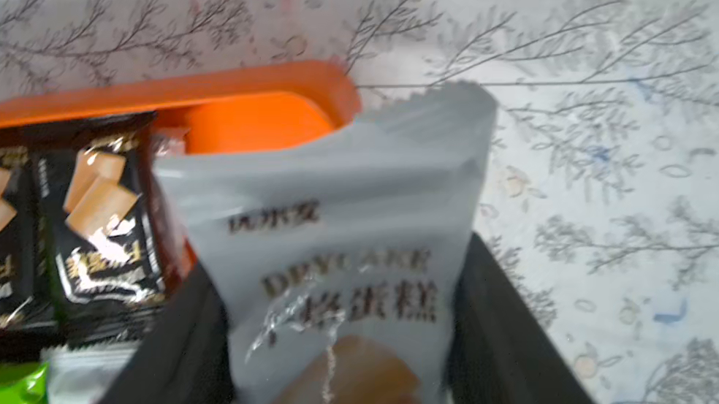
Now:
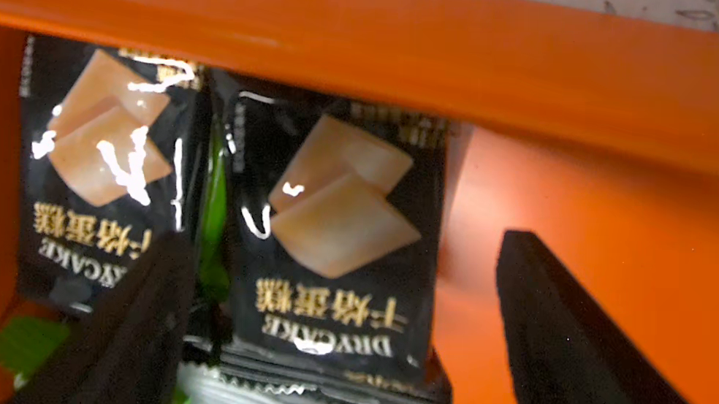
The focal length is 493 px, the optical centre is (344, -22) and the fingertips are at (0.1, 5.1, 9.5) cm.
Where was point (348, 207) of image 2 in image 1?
[102, 196]
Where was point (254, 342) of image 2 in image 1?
[78, 309]
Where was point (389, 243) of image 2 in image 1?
[125, 208]
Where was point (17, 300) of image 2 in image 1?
out of view
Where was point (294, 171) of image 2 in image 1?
[73, 186]
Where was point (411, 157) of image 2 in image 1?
[124, 157]
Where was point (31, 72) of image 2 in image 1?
out of view
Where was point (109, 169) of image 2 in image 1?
out of view
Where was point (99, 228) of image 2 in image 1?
out of view
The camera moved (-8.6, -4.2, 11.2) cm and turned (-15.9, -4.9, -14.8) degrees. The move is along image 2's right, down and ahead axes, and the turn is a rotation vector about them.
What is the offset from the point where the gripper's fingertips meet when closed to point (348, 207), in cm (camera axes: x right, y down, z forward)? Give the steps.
Same point in image 1: (102, 196)
Lens distortion: small
With the camera's turn undone = (102, 196) rotated by (15.9, 4.9, 14.8) degrees = (139, -12)
Disparity in y = -12 - 207 = -219 px
Pixels from centre = -12 - (-22) = 10 px
Depth = (focal length * move down - pixels from centre * move ahead) / disparity = (493 * (-4.2) - 10 * 11.2) / (-219) = (-2070.6 - 112) / (-219) = -2182.6 / (-219) = 10.0 cm
Right of the camera ~ 0.1 cm
Down from the camera ~ 4.3 cm
Offset = (right, down, depth) - fingertips = (0.1, 4.3, 10.0) - (0.1, 5.1, 9.5) = (0.0, -0.8, 0.5) cm
Between the fingers? maybe
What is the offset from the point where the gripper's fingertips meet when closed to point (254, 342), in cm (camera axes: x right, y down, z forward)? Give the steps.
Same point in image 1: (78, 309)
Lens distortion: small
With the camera's turn undone = (78, 309) rotated by (15.9, 4.9, 14.8) degrees = (108, 71)
Disparity in y = 71 - 342 = -271 px
Pixels from centre = 71 - (-22) = 93 px
Depth = (focal length * move down - pixels from centre * move ahead) / disparity = (493 * (-4.2) - 93 * 11.2) / (-271) = (-2070.6 - 1041.6) / (-271) = -3112.2 / (-271) = 11.5 cm
Right of the camera ~ -2.1 cm
Down from the camera ~ 7.9 cm
Offset = (right, down, depth) - fingertips = (-2.1, 7.9, 11.5) - (0.1, 5.1, 9.5) = (-2.2, 2.8, 2.0) cm
Between the fingers? no
